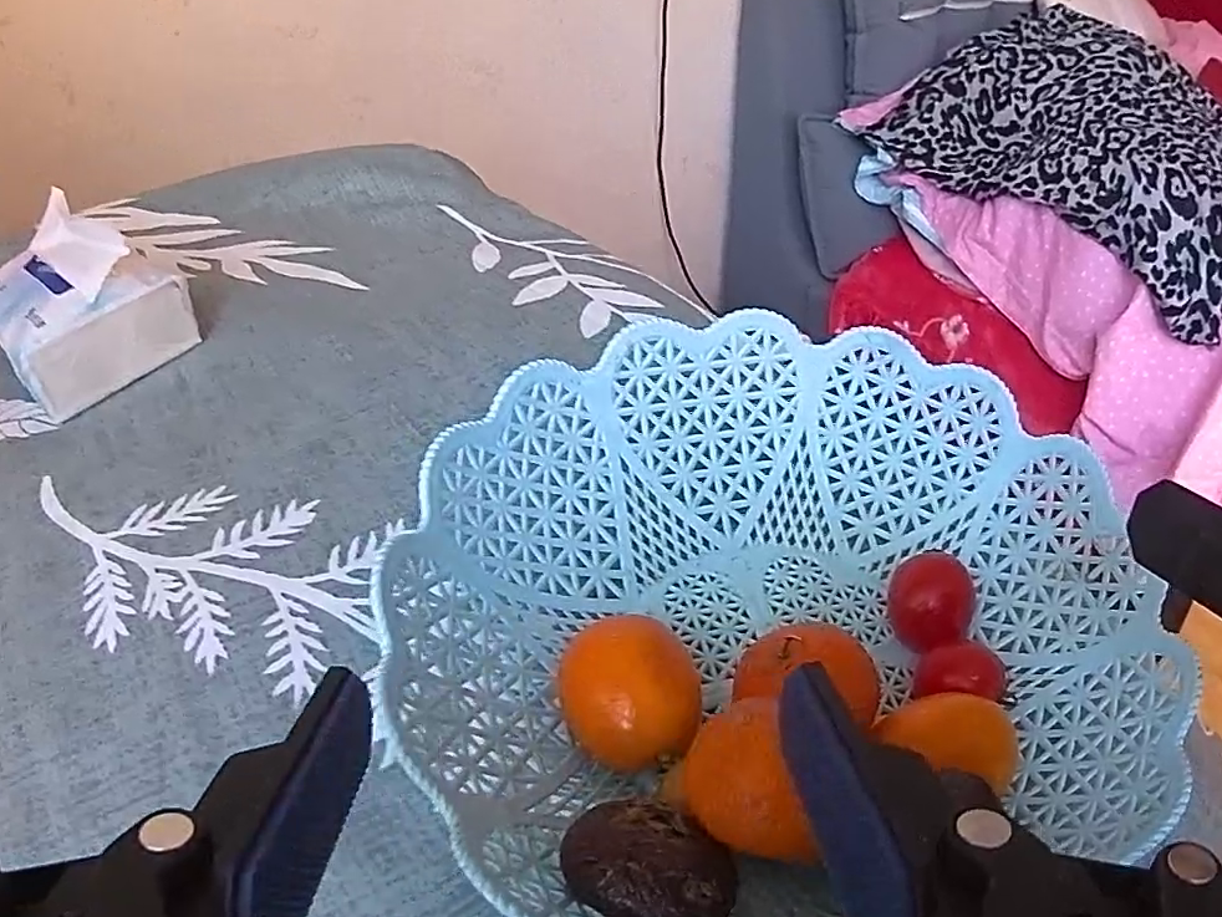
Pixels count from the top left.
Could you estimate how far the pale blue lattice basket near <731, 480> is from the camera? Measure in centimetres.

25.5

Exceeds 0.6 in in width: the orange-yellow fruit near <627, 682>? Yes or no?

Yes.

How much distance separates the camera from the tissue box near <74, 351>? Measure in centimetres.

29.5

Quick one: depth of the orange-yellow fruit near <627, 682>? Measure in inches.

7.1

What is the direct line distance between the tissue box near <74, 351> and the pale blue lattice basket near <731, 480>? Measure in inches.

11.5

